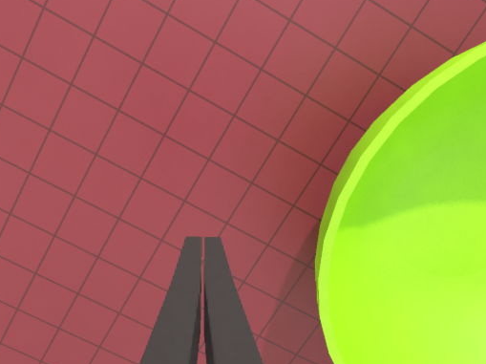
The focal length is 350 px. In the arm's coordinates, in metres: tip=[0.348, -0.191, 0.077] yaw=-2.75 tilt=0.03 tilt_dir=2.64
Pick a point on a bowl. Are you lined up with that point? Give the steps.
Bowl: at (422, 234)
Where the gripper would land: (201, 194)
Gap right in the picture ≈ 0.101 m
Gap up in the picture ≈ -0.017 m
Picture right, in the arm's axes = (cos(yaw), sin(yaw)) = (cos(-2.75), sin(-2.75)) = (-0.924, -0.382)
Picture up, in the arm's axes = (-sin(yaw), cos(yaw)) = (0.382, -0.924)
Move = gap right × picture right + gap up × picture up = 0.101 × (-0.924, -0.382) + (-0.017) × (0.382, -0.924) = (-0.100, -0.023) m
Target = tip + move = (0.348, -0.191) + (-0.100, -0.023) = (0.248, -0.214) m
Length of the move = √((-0.100)² + (-0.023)²) = 0.103 m
Lined up (within 0.02 m)? 0.103 ≥ 0.02, so no
